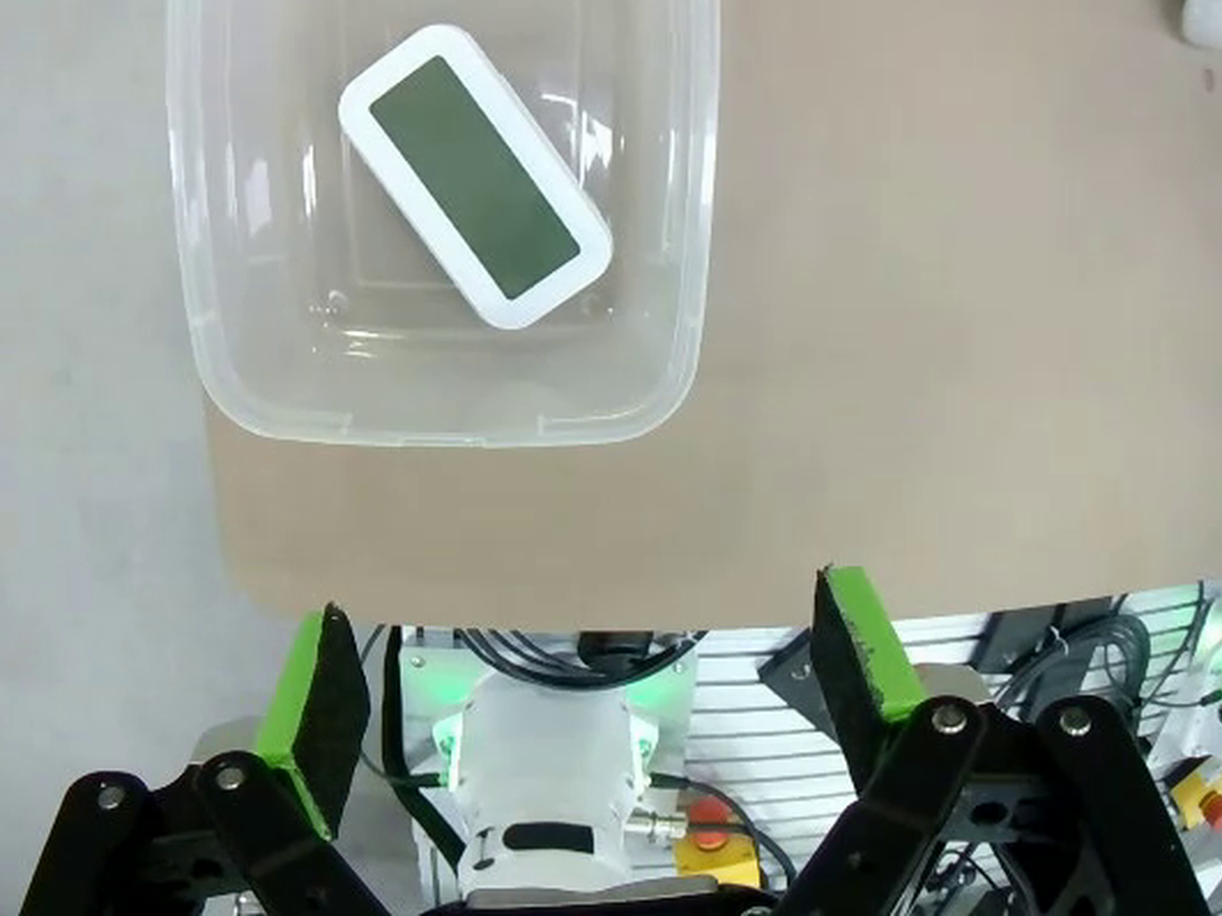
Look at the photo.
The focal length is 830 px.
What width must the gripper clear to close on the white rectangular plastic clock at 459,155, in millimeters? -> 71 mm
Please report the distance between the lens and the white rectangular plastic clock at 459,155. Report lengths in millimeters. -> 357 mm
how long the white rectangular plastic clock at 459,155 is, in millimeters? -> 136 mm
